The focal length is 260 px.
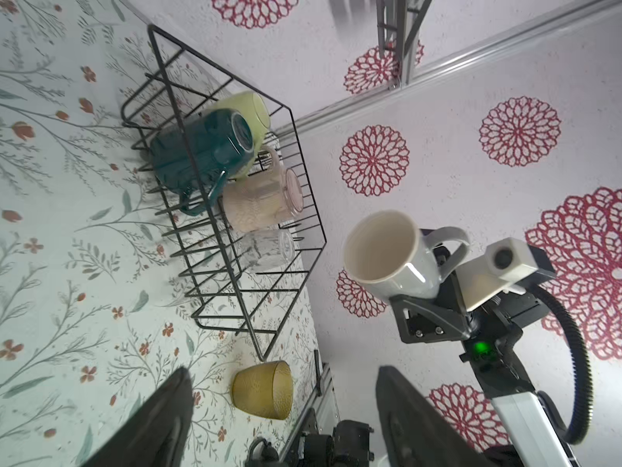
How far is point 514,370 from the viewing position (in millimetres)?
365

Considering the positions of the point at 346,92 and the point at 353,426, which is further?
the point at 346,92

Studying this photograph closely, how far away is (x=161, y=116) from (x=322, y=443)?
63.7cm

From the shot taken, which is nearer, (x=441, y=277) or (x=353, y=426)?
(x=441, y=277)

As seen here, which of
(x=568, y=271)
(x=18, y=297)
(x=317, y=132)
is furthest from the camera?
(x=317, y=132)

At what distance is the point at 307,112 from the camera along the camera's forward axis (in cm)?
84.9

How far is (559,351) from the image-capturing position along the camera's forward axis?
69.9cm

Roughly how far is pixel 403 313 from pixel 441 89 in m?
0.73

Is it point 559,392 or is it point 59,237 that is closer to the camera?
point 59,237

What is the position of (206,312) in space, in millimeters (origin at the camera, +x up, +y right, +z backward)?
(-111, -158, -380)

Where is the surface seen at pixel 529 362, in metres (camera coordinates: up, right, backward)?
(-0.304, 0.548, -0.716)

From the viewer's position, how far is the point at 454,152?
0.77 metres

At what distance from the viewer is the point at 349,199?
0.86m

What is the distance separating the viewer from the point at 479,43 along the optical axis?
718 millimetres

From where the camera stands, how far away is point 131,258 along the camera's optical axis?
0.928 feet

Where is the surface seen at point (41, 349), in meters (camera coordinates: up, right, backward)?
(-0.088, -0.218, -0.192)

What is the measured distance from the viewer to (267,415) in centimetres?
36.7

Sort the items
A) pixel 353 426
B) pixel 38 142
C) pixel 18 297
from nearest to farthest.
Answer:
pixel 18 297
pixel 38 142
pixel 353 426

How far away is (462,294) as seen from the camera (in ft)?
1.03

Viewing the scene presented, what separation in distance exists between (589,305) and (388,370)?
0.87 meters

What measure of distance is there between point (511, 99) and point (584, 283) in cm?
46.0

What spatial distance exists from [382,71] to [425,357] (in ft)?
2.53

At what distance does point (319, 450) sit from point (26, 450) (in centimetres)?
49.4
